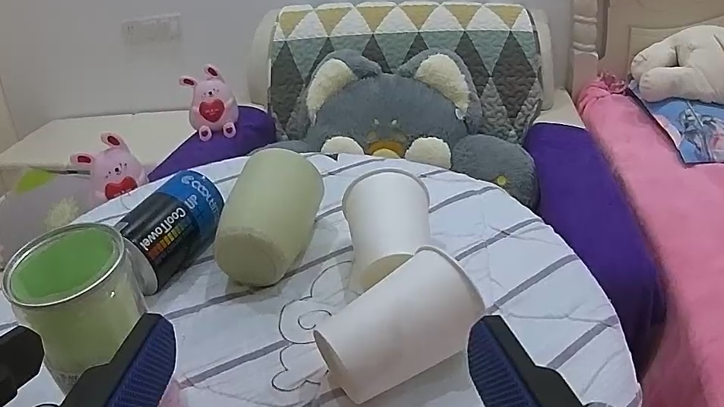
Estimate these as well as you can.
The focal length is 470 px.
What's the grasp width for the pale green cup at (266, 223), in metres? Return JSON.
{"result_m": 0.075}
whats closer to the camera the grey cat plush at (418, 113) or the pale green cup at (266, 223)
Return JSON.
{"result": "pale green cup"}
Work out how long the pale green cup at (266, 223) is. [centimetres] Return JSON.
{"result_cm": 11.9}
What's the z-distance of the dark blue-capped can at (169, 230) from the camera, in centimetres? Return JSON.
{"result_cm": 36.9}
